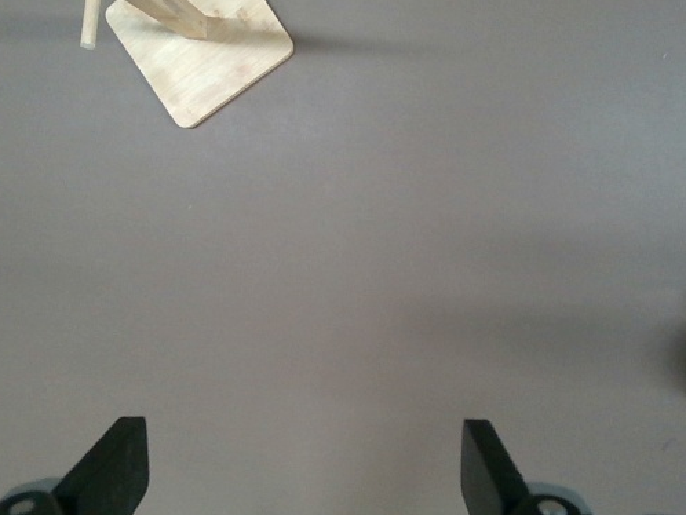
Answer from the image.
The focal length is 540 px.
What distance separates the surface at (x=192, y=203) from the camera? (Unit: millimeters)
Around 626mm
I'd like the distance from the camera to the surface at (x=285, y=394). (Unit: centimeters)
Around 65.7cm
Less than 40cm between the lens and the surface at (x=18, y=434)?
No
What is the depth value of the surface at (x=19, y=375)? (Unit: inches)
Around 26.9in
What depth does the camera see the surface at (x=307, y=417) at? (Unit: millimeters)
Around 660mm
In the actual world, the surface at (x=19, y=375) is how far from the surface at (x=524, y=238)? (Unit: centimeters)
Around 65.0cm
